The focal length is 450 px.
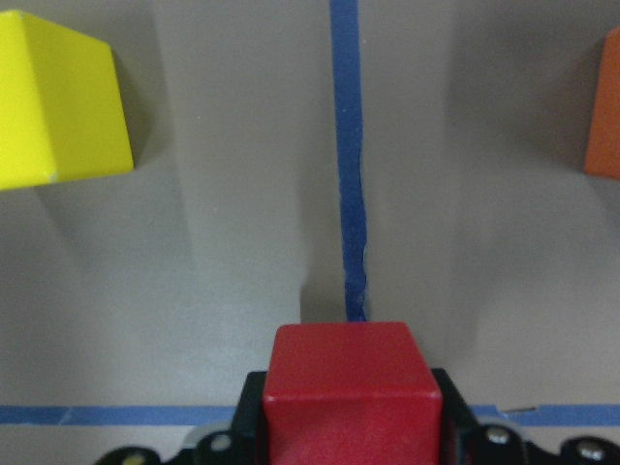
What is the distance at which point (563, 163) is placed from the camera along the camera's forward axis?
6.52 inches

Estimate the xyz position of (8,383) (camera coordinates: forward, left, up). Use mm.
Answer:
(216, 146, -72)

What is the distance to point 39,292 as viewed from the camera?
0.203 m

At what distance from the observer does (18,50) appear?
131mm

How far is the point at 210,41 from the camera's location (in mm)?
172

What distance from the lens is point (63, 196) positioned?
0.190 m

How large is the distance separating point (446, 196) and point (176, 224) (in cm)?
11.0

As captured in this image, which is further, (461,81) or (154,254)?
(154,254)

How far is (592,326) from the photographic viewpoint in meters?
0.176

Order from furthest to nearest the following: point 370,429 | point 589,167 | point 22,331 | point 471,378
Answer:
point 22,331
point 471,378
point 589,167
point 370,429

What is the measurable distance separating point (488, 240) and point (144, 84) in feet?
0.489

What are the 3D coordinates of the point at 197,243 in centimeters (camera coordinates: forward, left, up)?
(18.9, 4.8, -0.4)

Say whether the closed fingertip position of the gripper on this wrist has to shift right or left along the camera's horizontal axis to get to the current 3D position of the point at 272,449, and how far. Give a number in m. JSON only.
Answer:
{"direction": "left", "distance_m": 0.023}

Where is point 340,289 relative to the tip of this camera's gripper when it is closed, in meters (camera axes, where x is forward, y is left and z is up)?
(0.025, 0.000, 0.035)

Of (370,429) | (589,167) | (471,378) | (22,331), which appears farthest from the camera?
(22,331)

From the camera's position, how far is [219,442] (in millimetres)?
110

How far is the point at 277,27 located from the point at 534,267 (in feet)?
0.441

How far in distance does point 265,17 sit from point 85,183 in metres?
0.100

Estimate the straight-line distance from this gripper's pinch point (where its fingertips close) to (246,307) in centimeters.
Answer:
5.8

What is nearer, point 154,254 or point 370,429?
point 370,429

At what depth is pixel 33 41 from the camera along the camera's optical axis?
13.3 cm

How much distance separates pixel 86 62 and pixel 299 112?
0.255 feet

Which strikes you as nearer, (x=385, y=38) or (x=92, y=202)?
(x=385, y=38)

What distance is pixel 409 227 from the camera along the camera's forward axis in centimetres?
17.6

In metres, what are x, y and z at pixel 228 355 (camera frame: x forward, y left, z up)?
(0.199, 0.037, -0.053)

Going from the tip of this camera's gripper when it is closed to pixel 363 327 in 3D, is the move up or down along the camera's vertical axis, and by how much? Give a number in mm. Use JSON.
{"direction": "up", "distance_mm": 23}

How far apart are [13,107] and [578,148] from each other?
0.624ft
